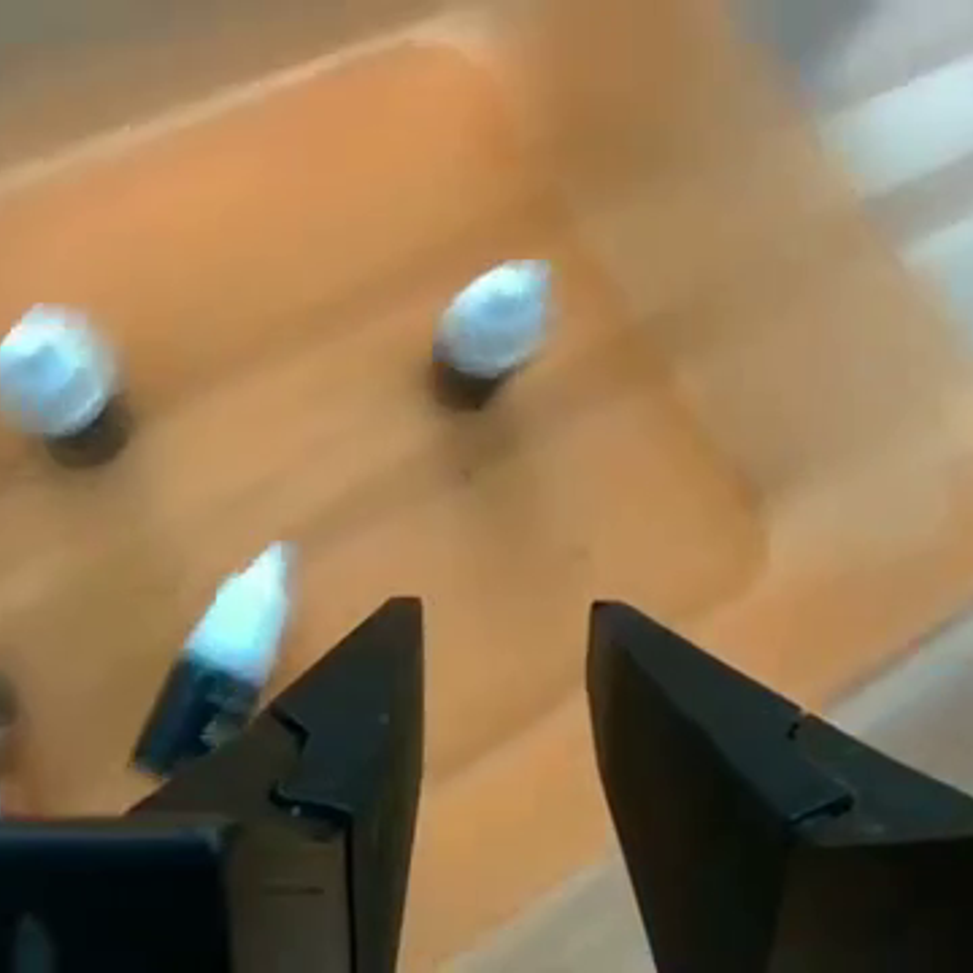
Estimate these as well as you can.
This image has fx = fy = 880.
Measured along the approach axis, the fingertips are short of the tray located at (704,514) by 4 in.
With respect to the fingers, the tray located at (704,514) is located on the right.
